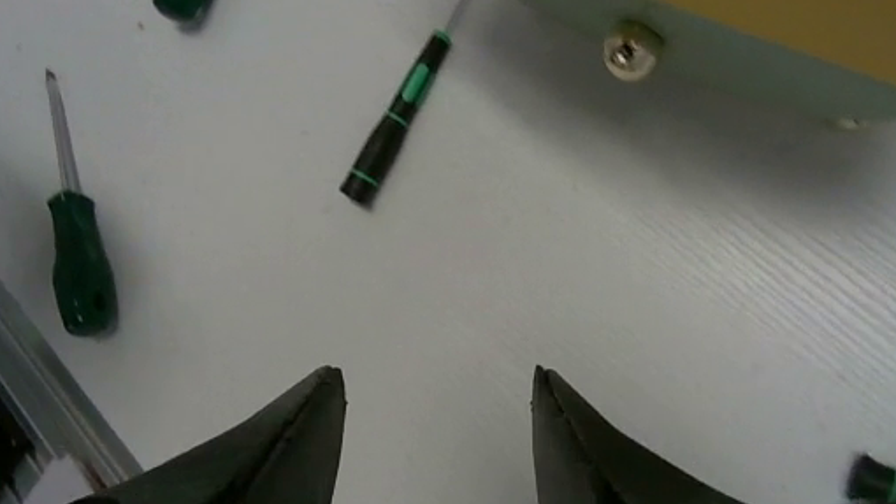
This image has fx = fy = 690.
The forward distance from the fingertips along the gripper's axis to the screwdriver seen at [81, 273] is twenty centimetres.
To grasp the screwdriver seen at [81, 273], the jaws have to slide left.
